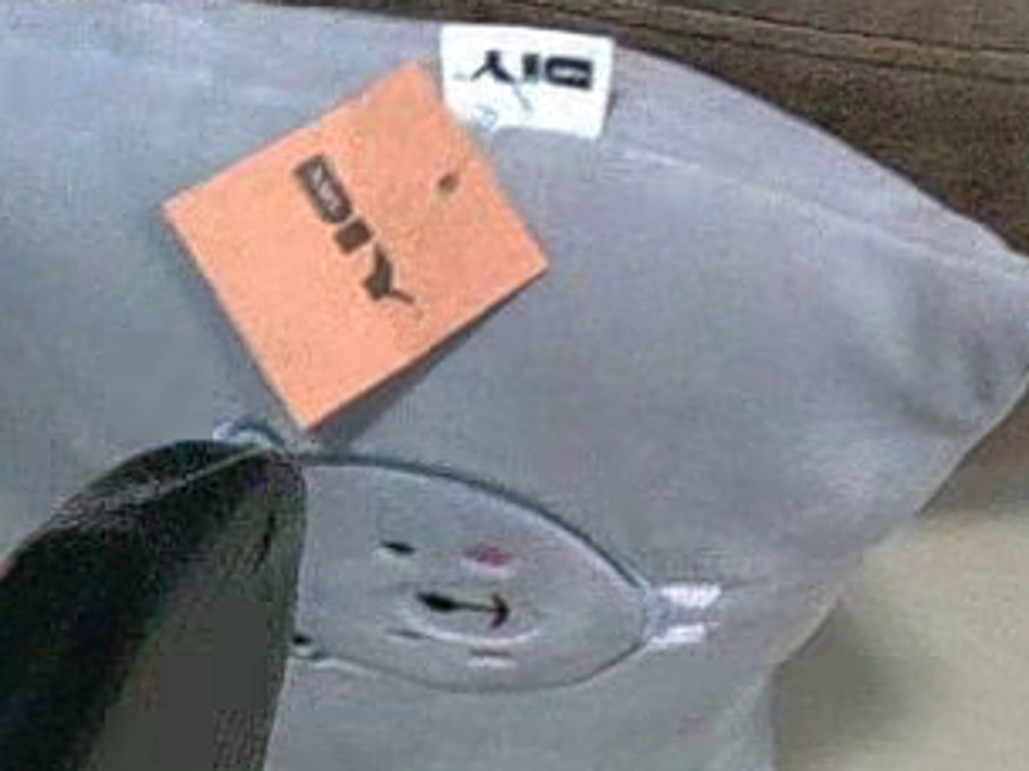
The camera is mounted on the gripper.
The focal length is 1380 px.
Would you mind estimating how wide the orange paper tag is?
=> 46mm
Say the depth of the orange paper tag.
=> 214mm
The grey pillow — depth?
=> 242mm
